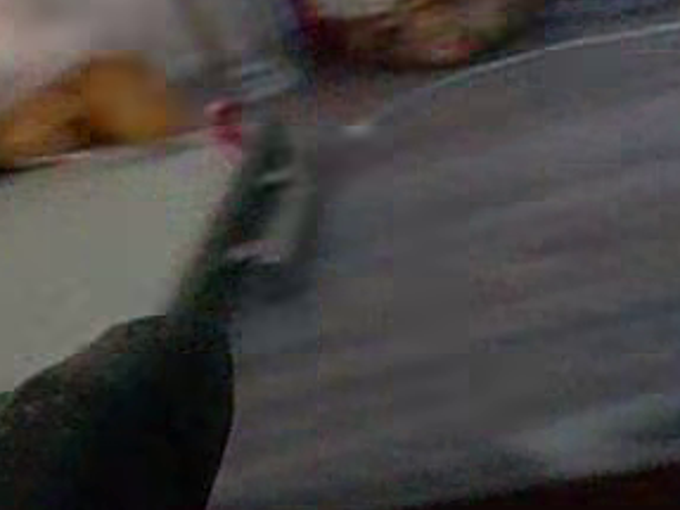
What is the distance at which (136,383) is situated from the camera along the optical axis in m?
0.085

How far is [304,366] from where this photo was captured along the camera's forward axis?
1.105 feet

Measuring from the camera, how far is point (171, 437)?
0.282 ft

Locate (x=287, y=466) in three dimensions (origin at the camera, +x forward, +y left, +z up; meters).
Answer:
(0.300, 0.016, -0.065)

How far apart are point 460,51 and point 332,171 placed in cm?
18.0

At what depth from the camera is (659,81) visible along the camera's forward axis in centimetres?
47.9

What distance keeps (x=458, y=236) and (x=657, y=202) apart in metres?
0.078

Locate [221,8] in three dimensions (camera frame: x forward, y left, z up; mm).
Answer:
(713, 81, 174)

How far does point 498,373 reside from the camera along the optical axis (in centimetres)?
30.0

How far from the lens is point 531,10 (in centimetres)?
68.5

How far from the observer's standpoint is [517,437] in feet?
0.911

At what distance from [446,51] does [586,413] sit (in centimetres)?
40.1

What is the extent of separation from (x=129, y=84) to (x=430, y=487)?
432 millimetres

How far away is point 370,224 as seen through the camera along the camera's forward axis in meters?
0.418

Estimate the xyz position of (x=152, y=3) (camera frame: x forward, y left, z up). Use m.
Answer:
(0.697, 0.125, 0.171)

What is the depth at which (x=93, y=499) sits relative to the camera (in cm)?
7.1
